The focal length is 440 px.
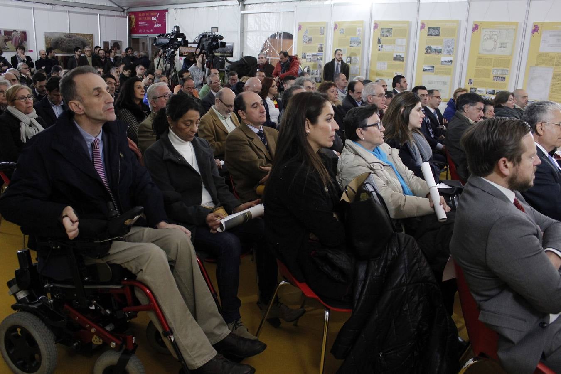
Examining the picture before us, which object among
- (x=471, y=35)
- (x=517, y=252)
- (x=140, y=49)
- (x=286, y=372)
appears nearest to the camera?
(x=517, y=252)

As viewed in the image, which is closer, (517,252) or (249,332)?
(517,252)

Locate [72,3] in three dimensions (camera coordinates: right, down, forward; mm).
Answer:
(-6371, -5620, 13352)

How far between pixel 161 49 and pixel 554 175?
835 centimetres

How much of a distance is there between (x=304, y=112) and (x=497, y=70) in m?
7.08

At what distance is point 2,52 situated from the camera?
483 inches

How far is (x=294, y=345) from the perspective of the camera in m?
2.35

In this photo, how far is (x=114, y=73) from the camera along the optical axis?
8.92 meters

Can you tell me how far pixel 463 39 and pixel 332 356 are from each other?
7501 mm

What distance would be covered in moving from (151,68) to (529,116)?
993 centimetres

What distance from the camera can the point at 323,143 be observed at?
2121mm

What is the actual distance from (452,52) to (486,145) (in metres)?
7.46

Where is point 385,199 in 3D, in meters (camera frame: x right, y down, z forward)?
(0.58, 0.07, 2.43)

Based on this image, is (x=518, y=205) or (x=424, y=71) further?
(x=424, y=71)

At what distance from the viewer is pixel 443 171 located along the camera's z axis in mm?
5969

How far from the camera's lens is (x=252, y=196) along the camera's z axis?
296 cm

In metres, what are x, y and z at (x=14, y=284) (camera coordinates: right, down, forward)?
(-1.20, 0.44, 1.96)

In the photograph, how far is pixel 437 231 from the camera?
2.21 meters

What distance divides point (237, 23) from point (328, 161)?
405 inches

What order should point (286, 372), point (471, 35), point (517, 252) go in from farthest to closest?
1. point (471, 35)
2. point (286, 372)
3. point (517, 252)

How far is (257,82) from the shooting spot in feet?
17.8

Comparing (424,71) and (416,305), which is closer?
(416,305)

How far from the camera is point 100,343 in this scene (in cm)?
186
